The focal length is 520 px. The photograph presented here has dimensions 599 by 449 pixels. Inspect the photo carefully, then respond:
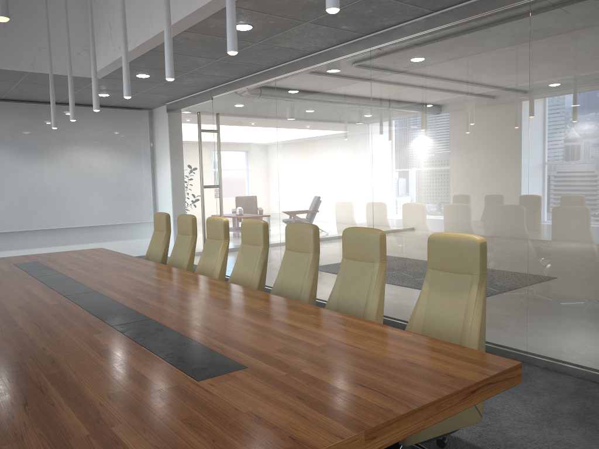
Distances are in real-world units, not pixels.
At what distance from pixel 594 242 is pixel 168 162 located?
878cm

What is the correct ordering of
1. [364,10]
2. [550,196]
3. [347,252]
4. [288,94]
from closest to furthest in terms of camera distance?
[347,252], [550,196], [364,10], [288,94]

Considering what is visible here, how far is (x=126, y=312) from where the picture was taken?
3.64 m

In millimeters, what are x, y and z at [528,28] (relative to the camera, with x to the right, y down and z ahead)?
(2067, -1766, 4682)

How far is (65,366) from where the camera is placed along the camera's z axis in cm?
258

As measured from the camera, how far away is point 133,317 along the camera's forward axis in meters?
3.51

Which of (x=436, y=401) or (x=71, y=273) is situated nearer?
(x=436, y=401)

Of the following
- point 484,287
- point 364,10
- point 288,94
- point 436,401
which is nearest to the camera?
point 436,401

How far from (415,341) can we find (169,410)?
1387 millimetres

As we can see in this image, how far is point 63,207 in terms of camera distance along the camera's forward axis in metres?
10.6

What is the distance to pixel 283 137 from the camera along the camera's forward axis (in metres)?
7.77

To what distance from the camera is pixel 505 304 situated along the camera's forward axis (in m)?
5.06

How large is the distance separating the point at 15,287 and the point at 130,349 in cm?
248

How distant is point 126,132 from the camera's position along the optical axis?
1128 centimetres

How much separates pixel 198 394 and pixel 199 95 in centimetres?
832

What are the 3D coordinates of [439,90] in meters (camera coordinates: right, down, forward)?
(1.48, -1.42, 5.50)

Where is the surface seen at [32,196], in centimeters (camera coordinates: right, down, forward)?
(-526, -55, 1021)

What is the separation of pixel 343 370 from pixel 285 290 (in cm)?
234

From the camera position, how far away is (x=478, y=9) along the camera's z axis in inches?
198

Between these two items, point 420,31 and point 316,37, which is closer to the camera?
point 420,31

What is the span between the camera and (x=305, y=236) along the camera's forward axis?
4608mm

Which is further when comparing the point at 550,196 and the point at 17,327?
the point at 550,196

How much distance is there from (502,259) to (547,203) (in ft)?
2.29
